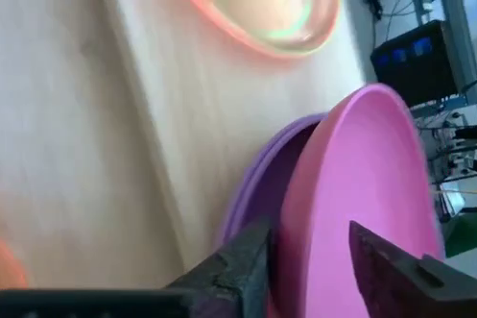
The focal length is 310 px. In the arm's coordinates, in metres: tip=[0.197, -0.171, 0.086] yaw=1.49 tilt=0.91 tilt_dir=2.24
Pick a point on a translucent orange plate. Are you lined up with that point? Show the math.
Translucent orange plate: at (284, 26)
Spot straight below the gripper: (221, 229)
Error right in the image ≈ 0.037 m
Error up in the image ≈ 0.125 m
Image right, in the arm's axes = (cos(yaw), sin(yaw)) = (cos(1.49), sin(1.49)) = (0.081, 0.997)
Image up, in the arm's axes = (-sin(yaw), cos(yaw)) = (-0.997, 0.081)
Move = error right × image right + error up × image up = 0.037 × (0.081, 0.997) + 0.125 × (-0.997, 0.081) = (-0.122, 0.047) m
Target = tip + move = (0.197, -0.171) + (-0.122, 0.047) = (0.075, -0.124) m
Length of the move = √((-0.122)² + 0.047²) = 0.131 m
Lined up (within 0.02 m)? 0.131 ≥ 0.02, so no
